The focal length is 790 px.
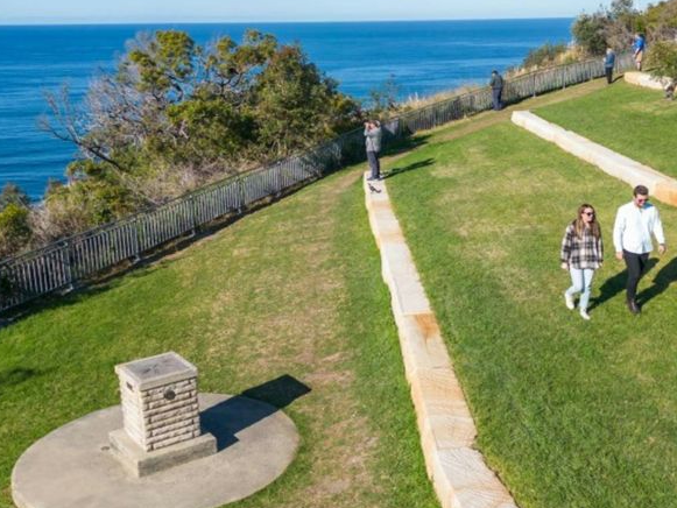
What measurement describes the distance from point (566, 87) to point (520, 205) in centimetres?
1847

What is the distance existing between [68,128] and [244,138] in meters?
8.42

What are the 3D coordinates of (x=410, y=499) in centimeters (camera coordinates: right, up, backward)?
(71, -239, -779)

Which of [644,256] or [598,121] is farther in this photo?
[598,121]

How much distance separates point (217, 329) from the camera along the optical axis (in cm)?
1316

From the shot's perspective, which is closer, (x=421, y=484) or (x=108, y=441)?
(x=421, y=484)

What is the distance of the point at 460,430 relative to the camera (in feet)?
26.9

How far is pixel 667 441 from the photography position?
25.2ft

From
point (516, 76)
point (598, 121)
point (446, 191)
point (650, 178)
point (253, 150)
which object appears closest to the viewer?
point (650, 178)

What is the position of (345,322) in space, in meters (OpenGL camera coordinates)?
(0.11, -1.07, -12.52)

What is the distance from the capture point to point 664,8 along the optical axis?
4639cm

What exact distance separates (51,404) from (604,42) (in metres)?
37.0

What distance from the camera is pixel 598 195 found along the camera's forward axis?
1542 cm

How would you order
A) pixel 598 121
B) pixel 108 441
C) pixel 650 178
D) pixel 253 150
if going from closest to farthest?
1. pixel 108 441
2. pixel 650 178
3. pixel 598 121
4. pixel 253 150

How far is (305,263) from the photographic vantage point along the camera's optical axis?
1566 centimetres

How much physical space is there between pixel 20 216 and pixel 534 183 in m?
11.9

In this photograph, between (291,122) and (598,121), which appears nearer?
(598,121)

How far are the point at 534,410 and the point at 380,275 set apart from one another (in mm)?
5925

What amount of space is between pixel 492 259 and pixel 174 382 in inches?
244

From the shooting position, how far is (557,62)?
41.0m

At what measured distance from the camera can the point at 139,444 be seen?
891 cm

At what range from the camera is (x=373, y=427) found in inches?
364

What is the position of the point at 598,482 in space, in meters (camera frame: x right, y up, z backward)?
(2.34, -2.06, -7.14)
